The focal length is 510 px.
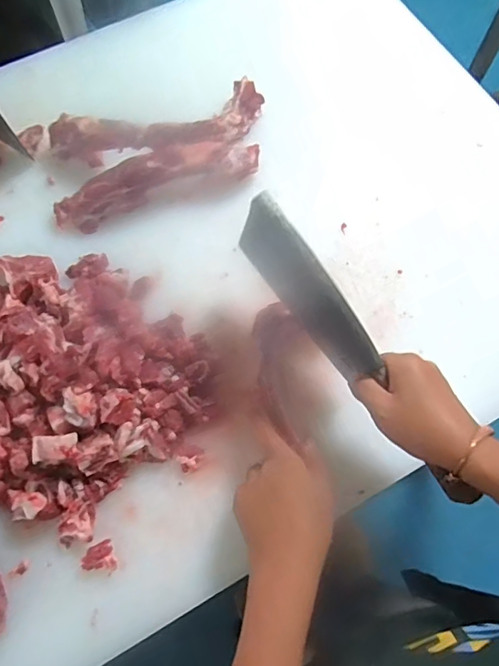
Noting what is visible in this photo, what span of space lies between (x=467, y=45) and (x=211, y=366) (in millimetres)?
1941

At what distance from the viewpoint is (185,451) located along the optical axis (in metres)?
0.553

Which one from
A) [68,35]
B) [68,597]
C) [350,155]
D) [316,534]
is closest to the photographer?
[316,534]

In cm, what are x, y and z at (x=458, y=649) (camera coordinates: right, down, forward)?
(11.1, 16.8, 26.8)

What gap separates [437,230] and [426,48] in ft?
1.037

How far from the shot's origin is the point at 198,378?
577 millimetres

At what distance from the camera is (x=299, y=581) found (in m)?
0.430

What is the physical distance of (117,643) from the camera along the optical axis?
0.508 meters

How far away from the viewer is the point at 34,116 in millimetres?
739

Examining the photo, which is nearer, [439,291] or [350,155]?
[439,291]

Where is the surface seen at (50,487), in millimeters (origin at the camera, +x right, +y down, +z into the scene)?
(-206, 160, 525)

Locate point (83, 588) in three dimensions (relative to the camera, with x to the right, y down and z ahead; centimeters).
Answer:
(-17.0, 26.2, 51.8)

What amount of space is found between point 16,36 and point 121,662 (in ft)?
6.004

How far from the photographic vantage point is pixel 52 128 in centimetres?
65.9

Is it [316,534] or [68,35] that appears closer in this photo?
[316,534]

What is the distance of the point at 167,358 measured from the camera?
0.582 metres

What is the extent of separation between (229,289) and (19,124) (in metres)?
0.410

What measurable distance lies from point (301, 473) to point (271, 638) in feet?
0.464

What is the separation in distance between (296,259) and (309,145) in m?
0.300

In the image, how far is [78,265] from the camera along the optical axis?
0.626 meters

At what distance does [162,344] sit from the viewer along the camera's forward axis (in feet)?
1.916

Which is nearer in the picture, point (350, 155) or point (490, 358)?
point (490, 358)

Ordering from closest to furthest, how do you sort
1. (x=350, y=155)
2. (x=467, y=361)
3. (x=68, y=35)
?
1. (x=467, y=361)
2. (x=350, y=155)
3. (x=68, y=35)
